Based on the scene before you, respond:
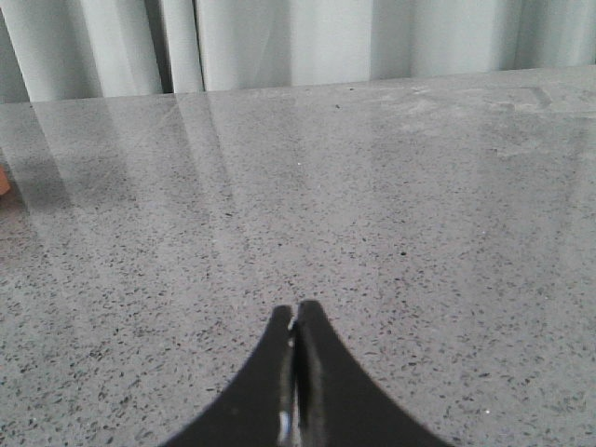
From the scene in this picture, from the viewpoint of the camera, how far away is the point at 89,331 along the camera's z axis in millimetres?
230

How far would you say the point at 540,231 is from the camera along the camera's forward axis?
0.276 meters

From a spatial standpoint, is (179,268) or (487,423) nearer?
(487,423)

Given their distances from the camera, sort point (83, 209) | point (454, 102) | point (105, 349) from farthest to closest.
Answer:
point (454, 102), point (83, 209), point (105, 349)

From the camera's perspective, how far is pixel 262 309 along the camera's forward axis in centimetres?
23.3

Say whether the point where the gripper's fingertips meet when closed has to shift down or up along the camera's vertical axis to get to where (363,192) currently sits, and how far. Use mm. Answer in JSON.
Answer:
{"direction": "up", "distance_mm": 47}

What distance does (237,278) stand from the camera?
258mm

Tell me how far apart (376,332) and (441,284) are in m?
0.050

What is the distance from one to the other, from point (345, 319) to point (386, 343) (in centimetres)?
2.4

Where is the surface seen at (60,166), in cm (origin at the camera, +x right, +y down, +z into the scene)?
(-22.1, -4.4, 43.4)

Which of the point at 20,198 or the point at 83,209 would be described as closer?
the point at 83,209

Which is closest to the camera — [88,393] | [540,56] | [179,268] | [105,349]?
[88,393]

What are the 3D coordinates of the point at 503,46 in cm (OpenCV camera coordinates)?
(27.4, -21.9, 60.9)

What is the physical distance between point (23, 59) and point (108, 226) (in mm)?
457

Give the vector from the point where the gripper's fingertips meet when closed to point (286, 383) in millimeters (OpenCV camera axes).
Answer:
(-4, -3, -38)

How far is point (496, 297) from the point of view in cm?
22.8

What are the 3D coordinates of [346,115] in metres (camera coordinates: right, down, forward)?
(0.057, -0.106, 0.502)

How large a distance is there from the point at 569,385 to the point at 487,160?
0.224 metres

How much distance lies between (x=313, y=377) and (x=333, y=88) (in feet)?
1.853

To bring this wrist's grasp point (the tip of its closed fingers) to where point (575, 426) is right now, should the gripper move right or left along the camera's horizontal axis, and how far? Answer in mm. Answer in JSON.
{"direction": "right", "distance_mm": 98}

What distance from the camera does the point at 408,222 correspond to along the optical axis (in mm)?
298

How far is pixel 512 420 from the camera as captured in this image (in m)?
0.170

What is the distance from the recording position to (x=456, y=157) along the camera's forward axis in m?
0.381

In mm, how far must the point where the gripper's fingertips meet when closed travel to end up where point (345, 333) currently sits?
103

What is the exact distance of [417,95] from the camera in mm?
548

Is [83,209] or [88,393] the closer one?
[88,393]

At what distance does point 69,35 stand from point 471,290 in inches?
25.62
